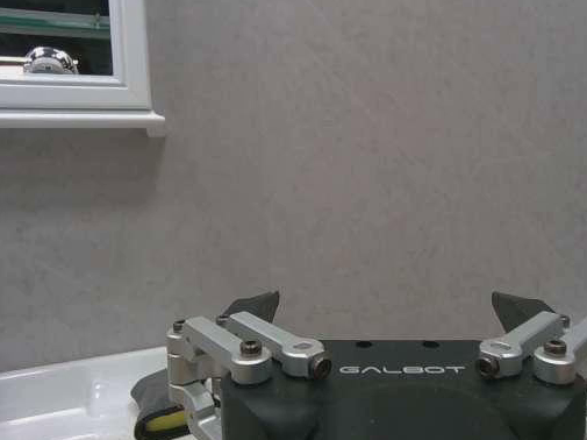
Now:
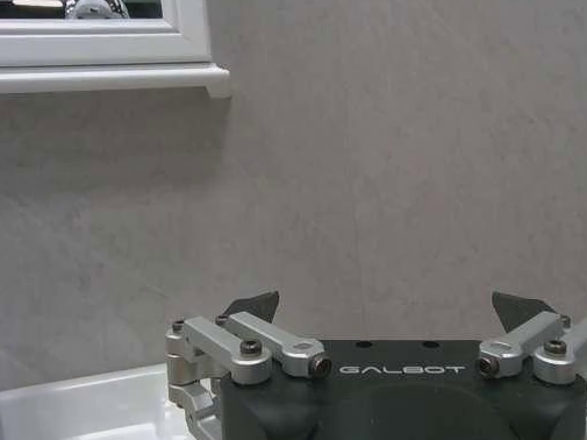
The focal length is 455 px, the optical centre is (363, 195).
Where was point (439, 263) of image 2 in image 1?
[337, 275]
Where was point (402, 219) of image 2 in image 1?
[306, 238]
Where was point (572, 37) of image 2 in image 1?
[444, 99]
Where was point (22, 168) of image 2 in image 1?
out of view
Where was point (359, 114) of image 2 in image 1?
[272, 153]
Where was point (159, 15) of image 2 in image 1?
[110, 72]
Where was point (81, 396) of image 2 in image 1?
[19, 385]
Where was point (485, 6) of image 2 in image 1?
[375, 72]
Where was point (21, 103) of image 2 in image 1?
out of view
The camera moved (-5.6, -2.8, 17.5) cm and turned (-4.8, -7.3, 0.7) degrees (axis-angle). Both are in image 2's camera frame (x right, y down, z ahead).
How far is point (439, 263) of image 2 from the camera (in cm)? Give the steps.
Same point in image 1: (337, 275)
Lens distortion: small
Corrected for the turn = (337, 275) rotated by (4.8, 7.3, -0.7) degrees = (396, 236)
Disparity in x = 396 - 439 = -43 px
Pixels from centre = 396 - 363 = 33 px
Depth = (focal length * move right - pixels from centre * move ahead) / disparity = (455 * (-5.6) - 33 * 17.5) / (-43) = (-2548 - 577.5) / (-43) = -3125.5 / (-43) = 72.7 cm
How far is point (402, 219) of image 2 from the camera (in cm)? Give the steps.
Same point in image 1: (306, 238)
Lens distortion: small
Corrected for the turn = (306, 238) rotated by (4.8, 7.3, -0.7) degrees = (365, 200)
Disparity in x = 365 - 402 = -37 px
Pixels from centre = 365 - 363 = 2 px
Depth = (focal length * move right - pixels from centre * move ahead) / disparity = (455 * (-5.6) - 2 * 17.5) / (-37) = (-2548 - 35) / (-37) = -2583 / (-37) = 69.8 cm
